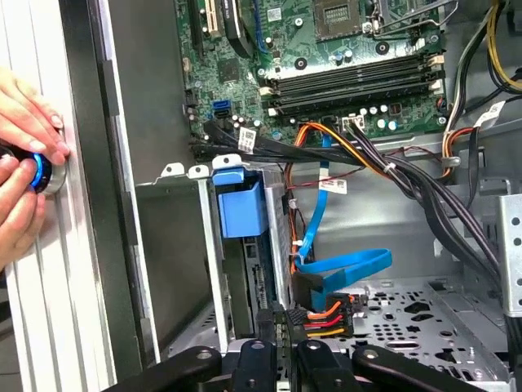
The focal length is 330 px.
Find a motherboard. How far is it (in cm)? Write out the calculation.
Position in the image: (271, 65)
Opposite edges: (183, 71), (444, 71)
Apparent size = 444 - 183 = 261 px
True size ~ 24.7 cm
Depth = focal length * true size / apparent size = 330 * 24.7 / 261 = 31.2 cm
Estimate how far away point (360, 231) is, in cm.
33.2
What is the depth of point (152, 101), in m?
0.254
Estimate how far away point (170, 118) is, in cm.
28.5
